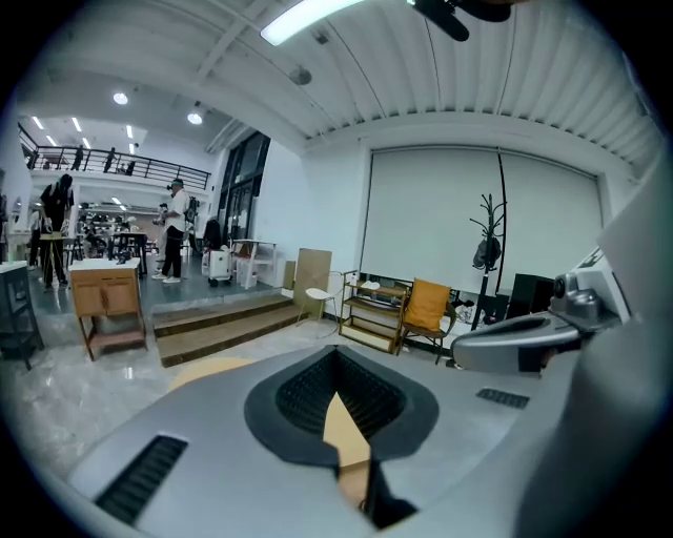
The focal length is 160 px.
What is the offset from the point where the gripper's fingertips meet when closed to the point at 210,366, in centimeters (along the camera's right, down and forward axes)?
(-56.0, 37.9, 41.6)

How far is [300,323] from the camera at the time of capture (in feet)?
6.769

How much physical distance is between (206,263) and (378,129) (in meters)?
3.691

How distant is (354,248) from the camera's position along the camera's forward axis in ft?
6.834

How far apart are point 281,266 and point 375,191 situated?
1941 millimetres

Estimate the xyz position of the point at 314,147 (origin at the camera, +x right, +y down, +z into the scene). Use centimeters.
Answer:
(-36.2, -205.8, 231.2)

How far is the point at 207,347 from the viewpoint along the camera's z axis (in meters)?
1.084

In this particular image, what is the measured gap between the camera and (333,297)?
6.811 ft

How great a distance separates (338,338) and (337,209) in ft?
5.704

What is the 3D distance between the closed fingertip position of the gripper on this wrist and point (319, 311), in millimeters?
2279

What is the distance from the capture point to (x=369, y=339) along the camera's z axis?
1.674 metres

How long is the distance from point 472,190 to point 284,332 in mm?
2867

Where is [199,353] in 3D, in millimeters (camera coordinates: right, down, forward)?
(-1169, 730, 1011)

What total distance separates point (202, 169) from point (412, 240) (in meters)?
7.674

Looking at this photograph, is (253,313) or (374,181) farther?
(374,181)

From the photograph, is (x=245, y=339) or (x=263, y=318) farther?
(x=263, y=318)

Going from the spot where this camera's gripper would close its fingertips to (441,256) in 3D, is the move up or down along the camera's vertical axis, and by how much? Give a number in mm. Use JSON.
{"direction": "up", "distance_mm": 192}

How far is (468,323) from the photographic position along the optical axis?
1495mm

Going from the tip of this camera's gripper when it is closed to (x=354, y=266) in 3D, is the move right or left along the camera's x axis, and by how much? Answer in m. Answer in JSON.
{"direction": "right", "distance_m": 0.244}

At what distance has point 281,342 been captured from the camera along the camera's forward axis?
5.132ft

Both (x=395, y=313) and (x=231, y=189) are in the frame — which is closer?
(x=395, y=313)

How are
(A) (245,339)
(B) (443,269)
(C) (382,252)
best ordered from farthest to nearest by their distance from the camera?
1. (C) (382,252)
2. (B) (443,269)
3. (A) (245,339)

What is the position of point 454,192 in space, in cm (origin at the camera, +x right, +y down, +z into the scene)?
(146.5, -93.8, 159.2)

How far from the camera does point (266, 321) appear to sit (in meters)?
1.765

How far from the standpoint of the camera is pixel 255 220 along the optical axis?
12.366ft

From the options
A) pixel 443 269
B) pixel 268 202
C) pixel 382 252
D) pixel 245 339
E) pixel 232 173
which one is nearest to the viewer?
pixel 245 339

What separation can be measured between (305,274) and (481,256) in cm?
226.1
